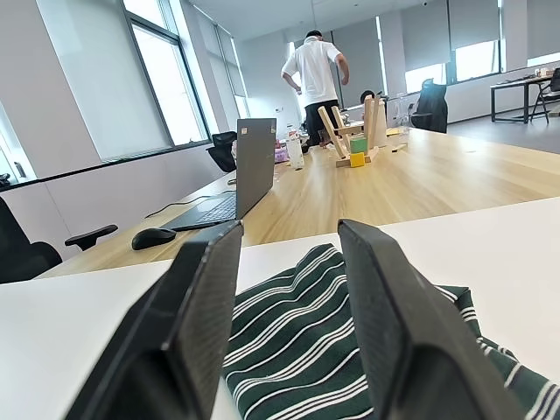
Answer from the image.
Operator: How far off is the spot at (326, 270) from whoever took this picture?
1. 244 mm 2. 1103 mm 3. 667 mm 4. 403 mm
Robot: 1. 244 mm
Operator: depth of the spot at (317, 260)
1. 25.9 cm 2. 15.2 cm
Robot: 1. 25.9 cm
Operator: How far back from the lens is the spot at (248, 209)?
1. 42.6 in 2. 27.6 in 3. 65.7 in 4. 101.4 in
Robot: 2. 27.6 in
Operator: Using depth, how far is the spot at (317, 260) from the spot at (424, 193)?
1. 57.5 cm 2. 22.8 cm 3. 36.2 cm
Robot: 3. 36.2 cm
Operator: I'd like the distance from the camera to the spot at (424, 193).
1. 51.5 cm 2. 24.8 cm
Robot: 1. 51.5 cm
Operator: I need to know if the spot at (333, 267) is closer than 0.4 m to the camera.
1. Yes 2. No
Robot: 1. Yes
